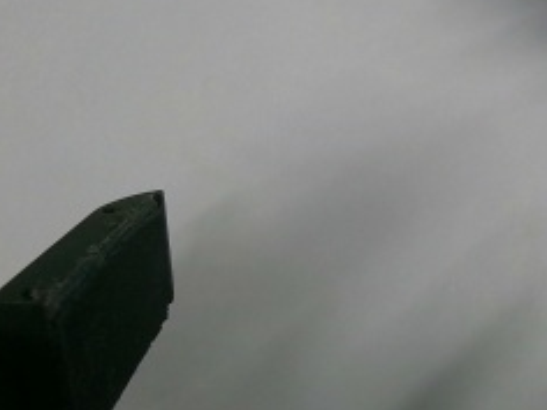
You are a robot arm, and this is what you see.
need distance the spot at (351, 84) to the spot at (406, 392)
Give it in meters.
0.098 m.

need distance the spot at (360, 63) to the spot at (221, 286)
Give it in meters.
0.088 m.

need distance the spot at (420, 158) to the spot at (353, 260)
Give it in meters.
0.040 m.

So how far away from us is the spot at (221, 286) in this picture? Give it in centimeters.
14.3 cm.

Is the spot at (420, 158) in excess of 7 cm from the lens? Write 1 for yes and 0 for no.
1

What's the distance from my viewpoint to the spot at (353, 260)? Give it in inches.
5.6 in.

